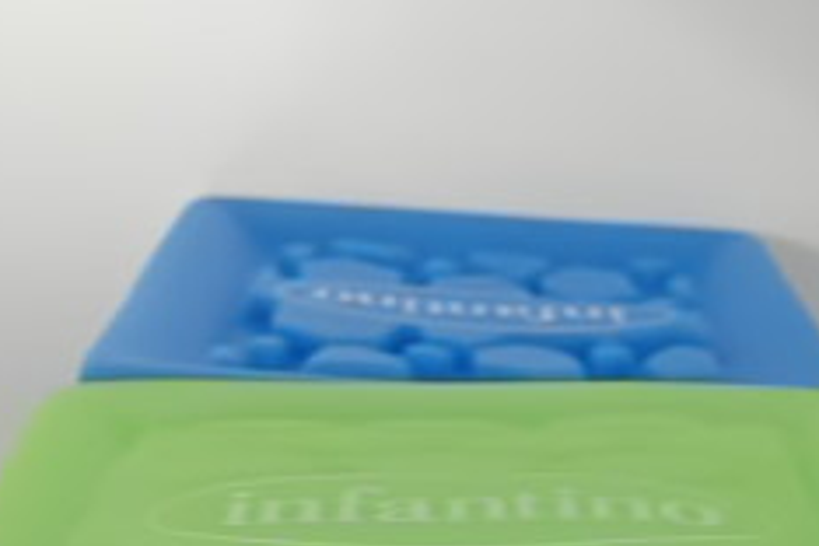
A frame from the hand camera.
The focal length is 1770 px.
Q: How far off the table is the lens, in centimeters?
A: The camera is at 16.2 centimetres.
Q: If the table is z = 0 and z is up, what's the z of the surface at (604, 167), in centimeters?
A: It's 0.0 centimetres up.
